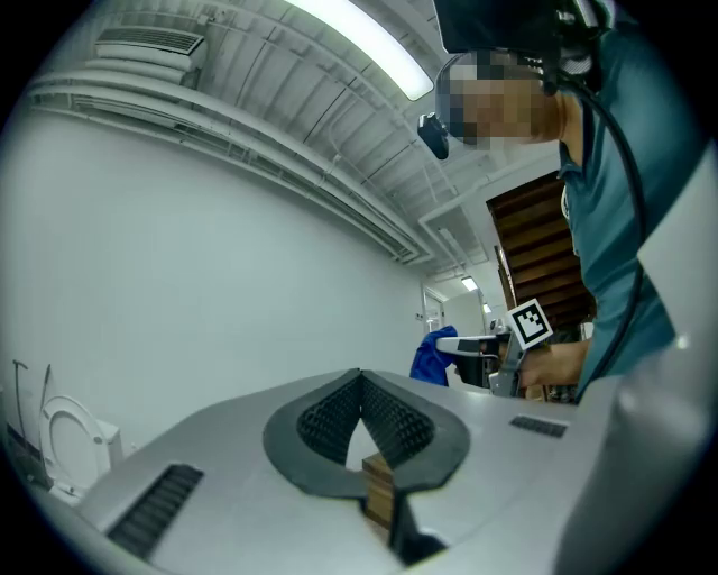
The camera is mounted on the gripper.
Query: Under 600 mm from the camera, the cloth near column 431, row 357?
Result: yes
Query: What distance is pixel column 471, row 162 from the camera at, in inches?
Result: 51.2 in or so.
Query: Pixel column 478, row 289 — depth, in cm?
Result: Close to 260.7 cm.
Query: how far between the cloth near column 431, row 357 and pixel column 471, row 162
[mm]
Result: Roughly 2000 mm.
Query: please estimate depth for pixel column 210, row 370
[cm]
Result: About 73.1 cm from the camera.
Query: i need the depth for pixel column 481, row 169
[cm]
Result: Pixel column 481, row 169 sits about 133.5 cm away.
